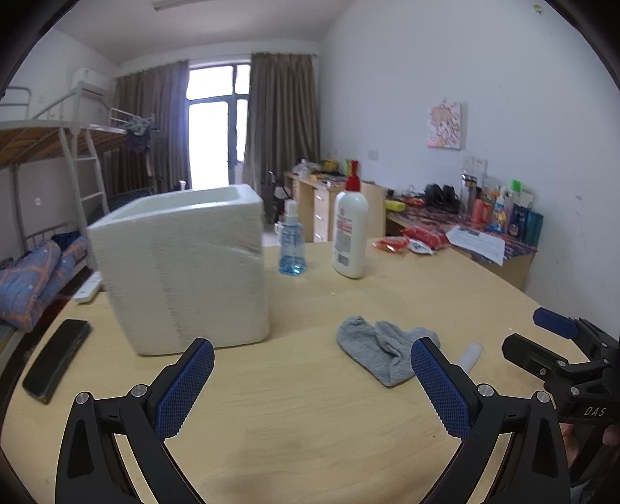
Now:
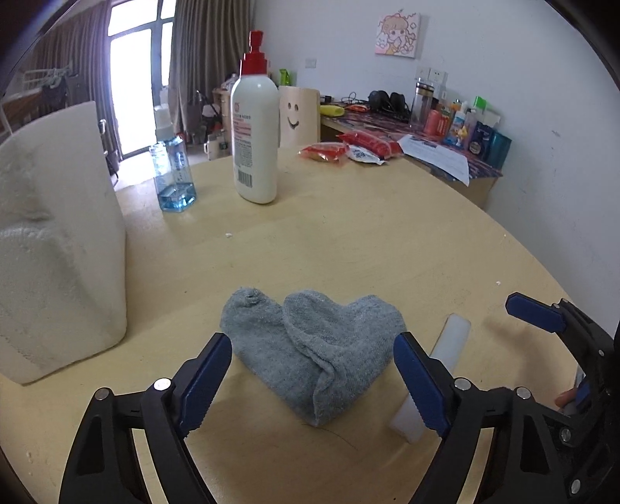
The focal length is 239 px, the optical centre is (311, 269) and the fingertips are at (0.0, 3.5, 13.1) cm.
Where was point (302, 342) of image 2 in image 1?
[385, 341]
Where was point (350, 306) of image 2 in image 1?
[409, 331]
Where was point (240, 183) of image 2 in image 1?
[338, 263]
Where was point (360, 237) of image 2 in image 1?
[416, 301]
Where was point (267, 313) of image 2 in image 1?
[366, 329]
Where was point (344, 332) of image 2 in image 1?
[406, 341]
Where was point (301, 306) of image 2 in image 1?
[384, 326]
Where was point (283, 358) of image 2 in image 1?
[373, 352]
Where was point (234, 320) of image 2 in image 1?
[346, 332]
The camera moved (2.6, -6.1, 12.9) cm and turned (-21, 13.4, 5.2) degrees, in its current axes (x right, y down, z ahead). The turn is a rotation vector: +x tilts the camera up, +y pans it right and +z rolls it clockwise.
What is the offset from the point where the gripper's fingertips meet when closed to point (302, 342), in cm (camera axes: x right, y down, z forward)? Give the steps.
Same point in image 1: (385, 341)
Lens distortion: small
Without the rotation = (385, 341) rotated by (21, -13.4, -5.2) degrees = (327, 246)
Shift in y = 246 - 342 = -96 px
Pixels from centre = 246 - 269 = -23 px
Depth = (focal length * move down - pixels from centre * move ahead) / shift = (239 * (-6.1) - (-23) * 12.9) / (-96) = (-1457.9 - (-296.7)) / (-96) = -1161.2 / (-96) = 12.1 cm
Right of the camera = (x - centre x) * depth / focal length = (302 - 311) * 12.1 / 239 = -0.5 cm
Down from the camera = (y - centre y) * depth / focal length = (342 - 269) * 12.1 / 239 = 3.7 cm
Offset = (right, down, depth) - fingertips = (-0.5, 3.7, 12.1) - (0.0, 3.5, 13.1) = (-0.5, 0.2, -1.0) cm
Between the fingers? yes
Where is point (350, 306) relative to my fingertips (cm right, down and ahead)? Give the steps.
Same point in image 1: (409, 331)
Lens distortion: too large to triangulate
Depth ≈ 15.9 cm
Right of the camera = (x - centre x) * depth / focal length = (350 - 311) * 15.9 / 239 = 2.6 cm
Down from the camera = (y - centre y) * depth / focal length = (306 - 269) * 15.9 / 239 = 2.5 cm
Offset = (right, down, depth) - fingertips = (2.6, 2.5, 15.9) - (0.0, 3.5, 13.1) = (2.6, -1.0, 2.8) cm
Between the fingers? no
